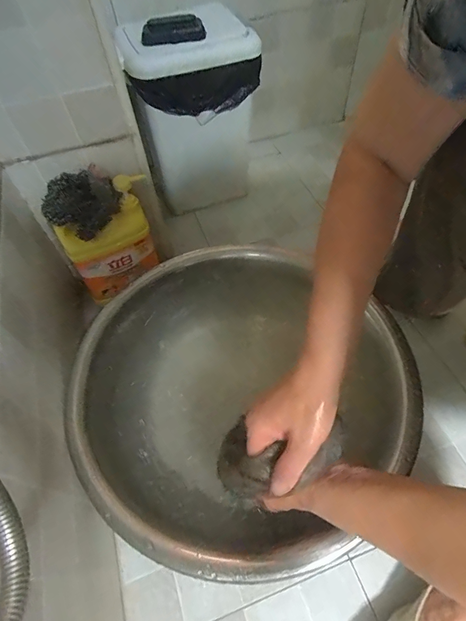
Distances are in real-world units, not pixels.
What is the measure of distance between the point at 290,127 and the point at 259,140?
133mm

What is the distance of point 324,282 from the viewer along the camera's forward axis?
13.03 inches

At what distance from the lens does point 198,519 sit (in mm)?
429

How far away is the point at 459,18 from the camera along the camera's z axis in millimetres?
217

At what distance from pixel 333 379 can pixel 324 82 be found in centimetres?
109.0

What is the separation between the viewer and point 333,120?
3.599 ft

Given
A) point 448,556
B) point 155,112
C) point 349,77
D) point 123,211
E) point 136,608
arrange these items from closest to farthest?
1. point 448,556
2. point 136,608
3. point 123,211
4. point 155,112
5. point 349,77

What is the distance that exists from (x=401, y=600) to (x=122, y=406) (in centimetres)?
44.4

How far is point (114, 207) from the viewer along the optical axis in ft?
1.876

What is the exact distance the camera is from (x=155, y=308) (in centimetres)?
59.3

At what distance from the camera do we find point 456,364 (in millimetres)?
631

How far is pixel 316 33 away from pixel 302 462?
1.198 metres

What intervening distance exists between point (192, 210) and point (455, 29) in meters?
0.742

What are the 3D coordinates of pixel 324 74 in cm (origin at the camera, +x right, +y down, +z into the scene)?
(27.4, -71.1, 107.4)

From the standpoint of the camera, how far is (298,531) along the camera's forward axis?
0.383 m

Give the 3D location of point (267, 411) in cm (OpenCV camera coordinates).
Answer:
(3.0, 8.9, 31.2)

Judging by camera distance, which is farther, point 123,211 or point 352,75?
point 352,75

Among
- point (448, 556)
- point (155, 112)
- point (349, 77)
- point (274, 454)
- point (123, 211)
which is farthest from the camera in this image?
point (349, 77)

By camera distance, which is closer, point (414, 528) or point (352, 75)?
point (414, 528)

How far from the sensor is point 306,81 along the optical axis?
1.047 metres

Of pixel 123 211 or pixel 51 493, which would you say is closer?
pixel 51 493

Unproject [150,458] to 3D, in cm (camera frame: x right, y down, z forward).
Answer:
(-11.5, 20.6, 49.5)

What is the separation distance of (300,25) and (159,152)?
66.2 cm
